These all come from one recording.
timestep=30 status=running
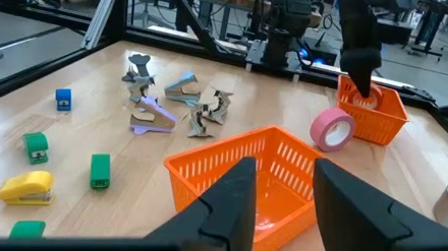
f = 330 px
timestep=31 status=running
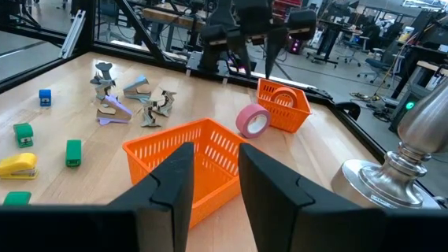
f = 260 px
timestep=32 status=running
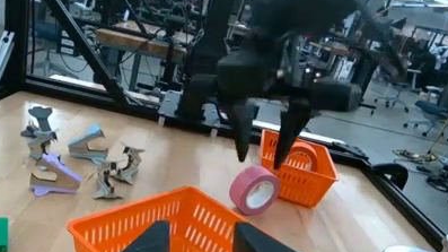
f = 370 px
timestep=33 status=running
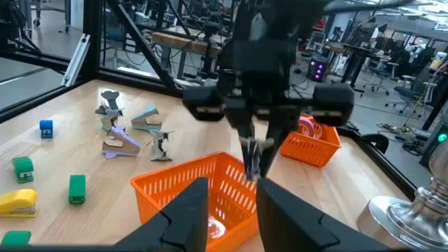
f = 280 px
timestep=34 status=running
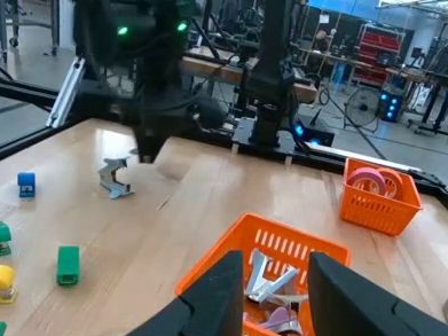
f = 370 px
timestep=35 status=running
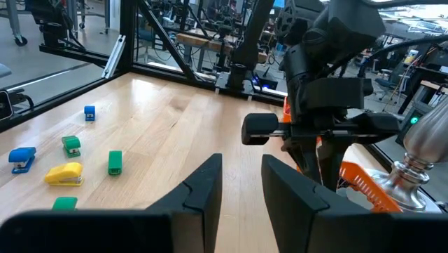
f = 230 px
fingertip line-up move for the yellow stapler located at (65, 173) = 0.200 m to the left, then 0.092 m down
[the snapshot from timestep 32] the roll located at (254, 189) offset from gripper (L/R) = 0.096 m to the right
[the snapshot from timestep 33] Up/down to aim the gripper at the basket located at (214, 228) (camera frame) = Down
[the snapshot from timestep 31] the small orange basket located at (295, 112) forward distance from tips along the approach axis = 0.384 m
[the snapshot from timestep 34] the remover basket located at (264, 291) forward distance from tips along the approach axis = 0.197 m
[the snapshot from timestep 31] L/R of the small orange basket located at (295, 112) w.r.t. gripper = Right
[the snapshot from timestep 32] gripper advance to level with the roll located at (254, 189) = 0.336 m
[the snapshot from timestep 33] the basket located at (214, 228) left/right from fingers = 0.004 m to the left
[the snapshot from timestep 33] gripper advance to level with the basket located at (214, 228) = 0.173 m
